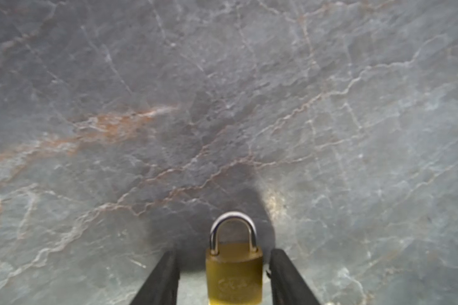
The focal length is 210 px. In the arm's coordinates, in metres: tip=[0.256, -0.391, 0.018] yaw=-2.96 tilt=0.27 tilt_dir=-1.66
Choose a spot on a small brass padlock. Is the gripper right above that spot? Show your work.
Small brass padlock: pixel (234, 279)
Going straight down, the gripper lands at: (218, 266)
Offset right in the image ≈ 0.006 m
Offset up in the image ≈ -0.001 m
Image right, in the arm's axes = (cos(yaw), sin(yaw)) = (cos(-2.96), sin(-2.96)) = (-0.984, -0.181)
Image up, in the arm's axes = (-sin(yaw), cos(yaw)) = (0.181, -0.984)
Move = offset right × image right + offset up × image up = 0.006 × (-0.984, -0.181) + (-0.001) × (0.181, -0.984) = (-0.006, 0.000) m
New position = tip + move = (0.256, -0.391) + (-0.006, 0.000) = (0.250, -0.391) m
Length of the move = √((-0.006)² + 0.000²) = 0.006 m
Lined up (within 0.02 m)? 0.006 < 0.02, so yes
